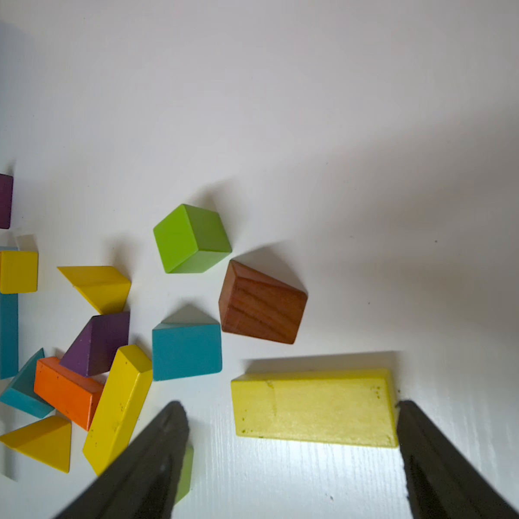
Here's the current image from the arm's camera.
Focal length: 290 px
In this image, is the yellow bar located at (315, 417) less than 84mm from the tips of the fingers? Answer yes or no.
Yes.

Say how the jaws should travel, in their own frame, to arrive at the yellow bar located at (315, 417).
Right by 14mm, down by 45mm, forward by 34mm.

